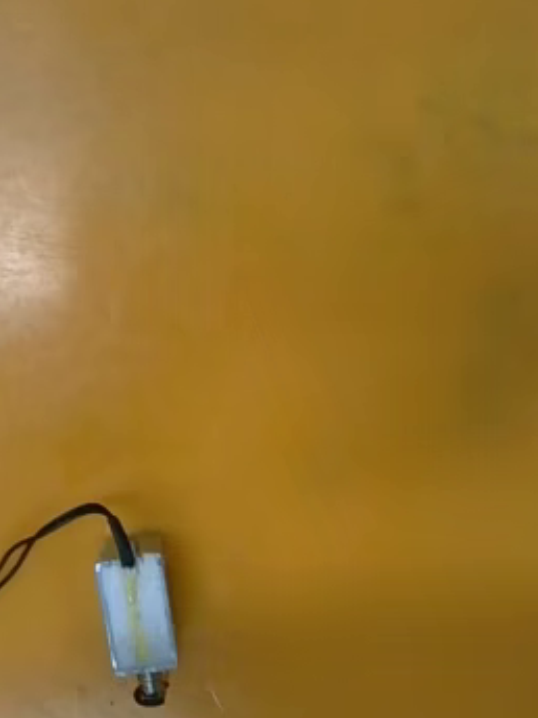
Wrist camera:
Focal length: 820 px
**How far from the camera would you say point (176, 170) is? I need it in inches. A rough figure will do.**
Maybe 5 inches.

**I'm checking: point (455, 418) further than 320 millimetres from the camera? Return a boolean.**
False

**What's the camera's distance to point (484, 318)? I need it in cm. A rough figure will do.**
Maybe 14 centimetres.

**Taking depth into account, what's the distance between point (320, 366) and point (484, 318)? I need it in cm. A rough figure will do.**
approx 3 centimetres

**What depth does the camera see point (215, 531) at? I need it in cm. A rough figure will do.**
Approximately 14 centimetres.

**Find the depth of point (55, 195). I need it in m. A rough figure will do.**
Its depth is about 0.13 metres.

